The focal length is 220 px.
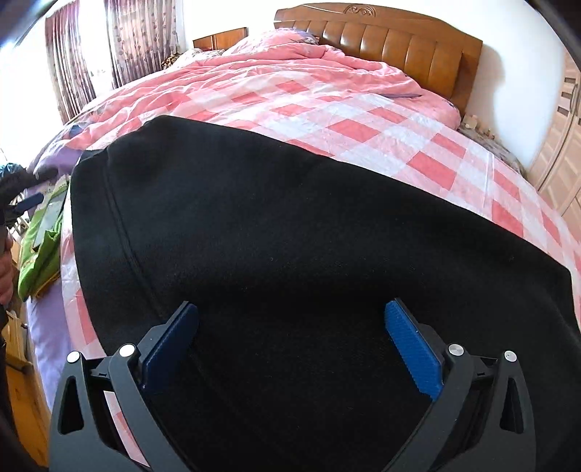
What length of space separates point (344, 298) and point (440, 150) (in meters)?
0.263

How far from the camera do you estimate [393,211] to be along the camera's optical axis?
145 millimetres

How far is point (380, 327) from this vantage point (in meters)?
0.104

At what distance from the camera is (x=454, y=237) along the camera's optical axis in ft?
0.428

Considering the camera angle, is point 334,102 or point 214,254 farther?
point 334,102

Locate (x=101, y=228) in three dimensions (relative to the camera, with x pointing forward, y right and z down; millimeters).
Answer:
(148, -173, -10)

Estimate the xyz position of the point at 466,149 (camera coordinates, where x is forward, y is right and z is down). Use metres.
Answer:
(0.256, 0.277, -0.146)

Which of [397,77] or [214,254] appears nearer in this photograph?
[214,254]

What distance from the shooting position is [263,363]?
0.313ft

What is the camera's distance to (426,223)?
13.8 centimetres

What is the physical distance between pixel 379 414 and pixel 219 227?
0.145 m

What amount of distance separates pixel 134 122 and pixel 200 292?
0.395 meters

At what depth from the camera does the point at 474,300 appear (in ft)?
0.341

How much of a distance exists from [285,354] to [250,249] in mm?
65

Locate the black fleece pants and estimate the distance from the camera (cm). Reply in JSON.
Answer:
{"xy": [291, 254], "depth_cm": 13.2}

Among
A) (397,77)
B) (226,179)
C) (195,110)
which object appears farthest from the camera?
(397,77)

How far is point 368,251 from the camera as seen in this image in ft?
0.421

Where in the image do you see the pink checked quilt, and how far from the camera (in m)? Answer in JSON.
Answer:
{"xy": [363, 109], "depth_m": 0.309}

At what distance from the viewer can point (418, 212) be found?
14.2cm
